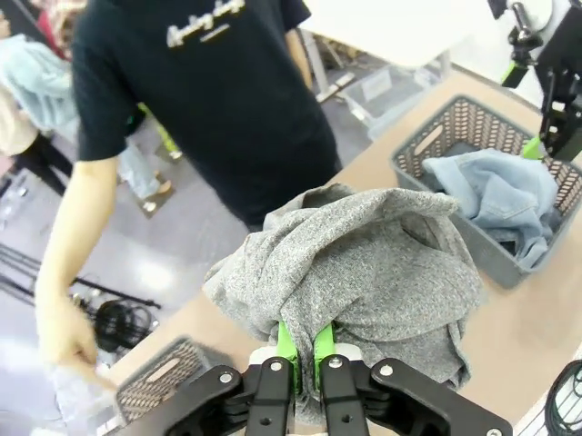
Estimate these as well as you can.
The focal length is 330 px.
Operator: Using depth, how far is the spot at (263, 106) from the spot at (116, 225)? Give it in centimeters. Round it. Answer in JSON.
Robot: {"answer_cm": 211}
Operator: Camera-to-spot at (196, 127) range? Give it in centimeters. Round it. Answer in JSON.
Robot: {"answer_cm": 57}
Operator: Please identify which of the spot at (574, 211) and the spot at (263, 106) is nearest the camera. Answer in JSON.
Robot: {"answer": "spot at (574, 211)"}
